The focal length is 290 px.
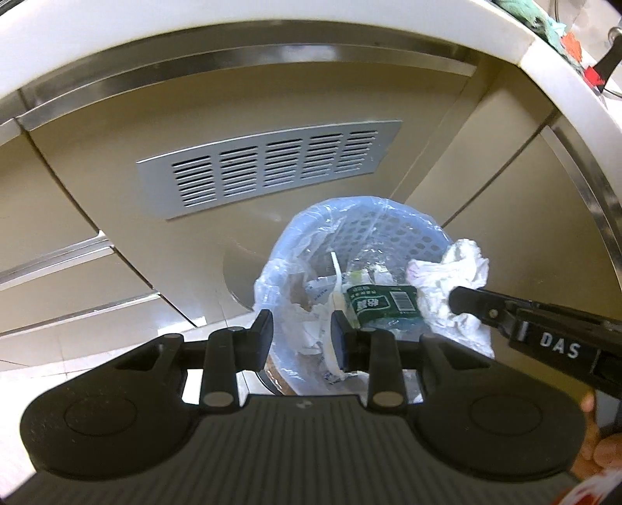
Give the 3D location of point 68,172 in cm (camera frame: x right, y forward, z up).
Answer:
(-16.4, 14.7, 5.1)

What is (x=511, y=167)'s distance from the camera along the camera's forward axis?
240mm

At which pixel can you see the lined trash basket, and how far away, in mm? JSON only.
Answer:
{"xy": [392, 229], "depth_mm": 352}

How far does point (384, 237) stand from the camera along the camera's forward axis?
364 millimetres

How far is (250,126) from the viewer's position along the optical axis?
19.2 centimetres

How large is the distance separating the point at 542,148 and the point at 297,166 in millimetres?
243

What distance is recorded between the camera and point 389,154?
292mm

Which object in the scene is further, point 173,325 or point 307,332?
point 173,325

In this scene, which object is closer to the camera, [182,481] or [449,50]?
[182,481]

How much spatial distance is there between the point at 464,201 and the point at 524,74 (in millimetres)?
178

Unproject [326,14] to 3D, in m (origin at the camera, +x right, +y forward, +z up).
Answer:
(0.011, 0.107, 0.112)

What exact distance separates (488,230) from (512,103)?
0.151 metres

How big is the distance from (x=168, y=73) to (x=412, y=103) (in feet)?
0.653

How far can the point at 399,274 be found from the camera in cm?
39.1

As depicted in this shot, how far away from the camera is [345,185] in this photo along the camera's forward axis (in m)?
0.321

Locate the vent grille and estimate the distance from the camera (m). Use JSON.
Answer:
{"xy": [268, 167], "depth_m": 0.243}

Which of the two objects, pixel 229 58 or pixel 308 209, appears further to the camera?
pixel 308 209

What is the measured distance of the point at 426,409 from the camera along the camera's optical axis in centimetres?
5.4

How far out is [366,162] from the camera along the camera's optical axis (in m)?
0.291
